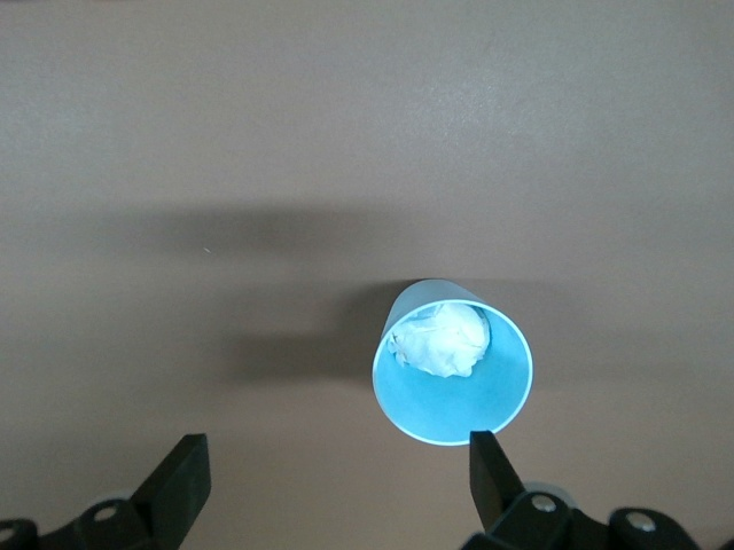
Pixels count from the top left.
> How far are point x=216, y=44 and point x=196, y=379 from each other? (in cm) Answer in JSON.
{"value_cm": 21.3}
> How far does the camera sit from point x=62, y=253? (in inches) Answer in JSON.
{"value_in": 11.2}
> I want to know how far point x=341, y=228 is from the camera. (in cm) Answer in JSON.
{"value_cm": 27.6}
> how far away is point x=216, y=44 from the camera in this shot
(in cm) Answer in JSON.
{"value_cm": 25.3}
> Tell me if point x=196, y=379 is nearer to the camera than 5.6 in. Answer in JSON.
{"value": false}
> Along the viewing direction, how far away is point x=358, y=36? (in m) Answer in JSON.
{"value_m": 0.250}
